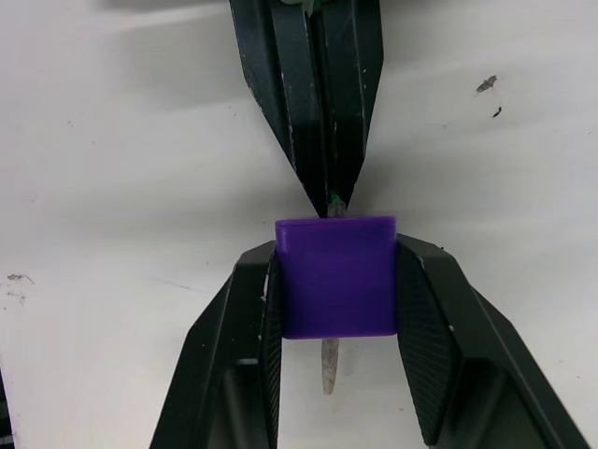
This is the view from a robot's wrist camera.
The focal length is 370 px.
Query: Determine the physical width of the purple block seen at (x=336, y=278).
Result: The true width of the purple block seen at (x=336, y=278) is 2.6 cm.
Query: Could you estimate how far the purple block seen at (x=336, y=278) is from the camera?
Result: The picture puts the purple block seen at (x=336, y=278) at a depth of 8.4 cm.
